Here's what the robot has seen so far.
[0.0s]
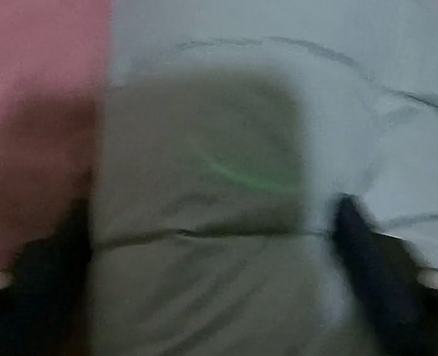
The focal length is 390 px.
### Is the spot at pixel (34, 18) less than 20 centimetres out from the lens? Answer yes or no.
Yes.

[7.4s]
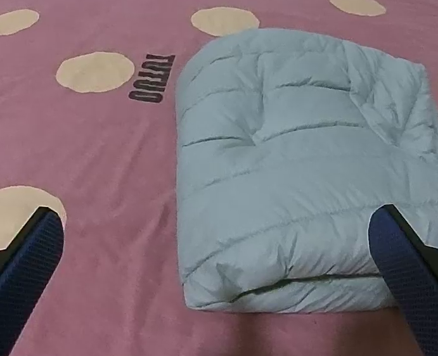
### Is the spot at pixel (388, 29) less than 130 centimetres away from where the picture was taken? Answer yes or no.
Yes.

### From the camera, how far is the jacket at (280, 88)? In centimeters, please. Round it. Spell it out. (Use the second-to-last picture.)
Eleven centimetres.

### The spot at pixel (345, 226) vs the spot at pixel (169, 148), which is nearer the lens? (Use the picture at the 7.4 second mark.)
The spot at pixel (345, 226).

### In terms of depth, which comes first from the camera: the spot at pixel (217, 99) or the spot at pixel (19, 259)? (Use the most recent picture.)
The spot at pixel (19, 259).

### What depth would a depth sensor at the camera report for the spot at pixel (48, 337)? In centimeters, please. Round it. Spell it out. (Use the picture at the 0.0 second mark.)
Seven centimetres.

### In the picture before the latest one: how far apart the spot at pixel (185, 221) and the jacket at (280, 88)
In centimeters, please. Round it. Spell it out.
Four centimetres.

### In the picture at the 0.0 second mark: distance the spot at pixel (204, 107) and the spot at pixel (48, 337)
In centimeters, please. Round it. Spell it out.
Seven centimetres.

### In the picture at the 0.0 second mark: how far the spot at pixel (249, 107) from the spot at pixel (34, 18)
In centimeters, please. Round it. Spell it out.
Nine centimetres.

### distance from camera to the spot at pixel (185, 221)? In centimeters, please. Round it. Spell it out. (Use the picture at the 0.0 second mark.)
Nine centimetres.

